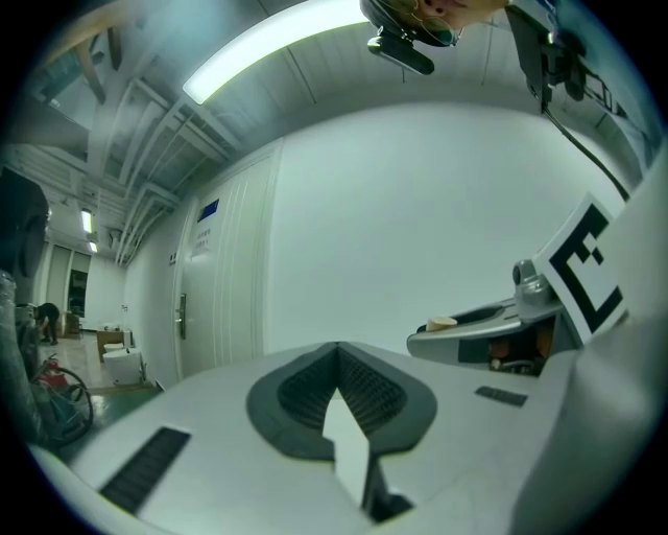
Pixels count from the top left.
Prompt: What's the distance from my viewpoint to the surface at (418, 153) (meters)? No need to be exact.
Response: Approximately 0.52 meters.

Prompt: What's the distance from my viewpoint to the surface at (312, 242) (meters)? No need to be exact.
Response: Approximately 0.58 meters.

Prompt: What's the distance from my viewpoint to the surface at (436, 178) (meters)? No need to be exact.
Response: Approximately 0.48 meters.

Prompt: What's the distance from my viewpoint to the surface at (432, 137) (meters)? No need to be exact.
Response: Approximately 0.52 meters.

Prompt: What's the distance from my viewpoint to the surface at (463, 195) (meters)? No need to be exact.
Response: Approximately 0.44 meters.

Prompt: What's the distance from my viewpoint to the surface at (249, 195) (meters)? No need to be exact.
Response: Approximately 0.77 meters.

